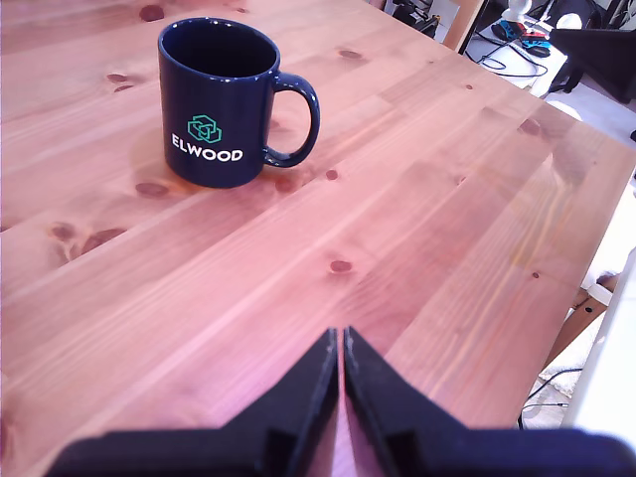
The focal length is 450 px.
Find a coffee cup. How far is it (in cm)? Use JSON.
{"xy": [221, 104], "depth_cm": 30.1}
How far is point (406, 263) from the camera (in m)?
0.350
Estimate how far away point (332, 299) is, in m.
0.314
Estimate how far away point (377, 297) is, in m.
0.324
